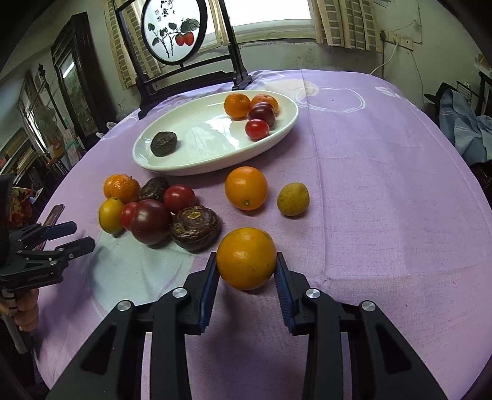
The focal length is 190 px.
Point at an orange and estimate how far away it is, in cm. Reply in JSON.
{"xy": [246, 258], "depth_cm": 9.8}
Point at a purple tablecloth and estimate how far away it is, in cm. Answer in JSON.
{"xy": [369, 184], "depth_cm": 15.6}
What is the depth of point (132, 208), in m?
0.17
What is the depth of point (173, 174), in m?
0.19
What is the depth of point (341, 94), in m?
0.30
